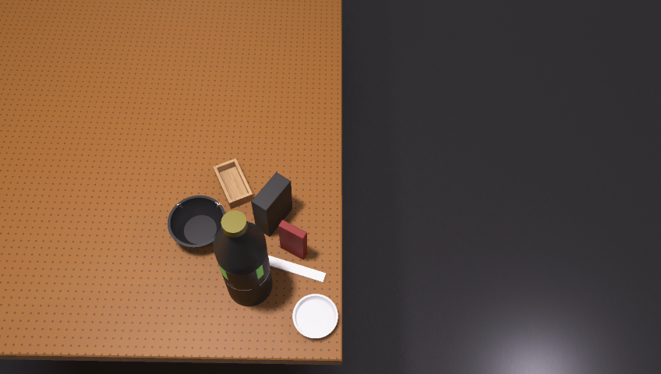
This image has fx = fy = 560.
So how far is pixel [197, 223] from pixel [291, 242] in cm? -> 17
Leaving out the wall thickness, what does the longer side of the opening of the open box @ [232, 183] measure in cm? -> 7
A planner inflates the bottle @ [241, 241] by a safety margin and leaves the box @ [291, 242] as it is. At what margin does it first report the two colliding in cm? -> 4
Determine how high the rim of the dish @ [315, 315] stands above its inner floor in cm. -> 1
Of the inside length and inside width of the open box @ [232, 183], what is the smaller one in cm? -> 3
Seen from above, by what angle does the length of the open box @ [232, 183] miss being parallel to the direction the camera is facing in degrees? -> 29
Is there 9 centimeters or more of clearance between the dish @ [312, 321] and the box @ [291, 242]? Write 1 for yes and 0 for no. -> 0
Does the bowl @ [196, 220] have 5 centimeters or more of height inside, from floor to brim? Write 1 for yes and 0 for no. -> 0
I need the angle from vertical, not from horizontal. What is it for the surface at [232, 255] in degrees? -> 26
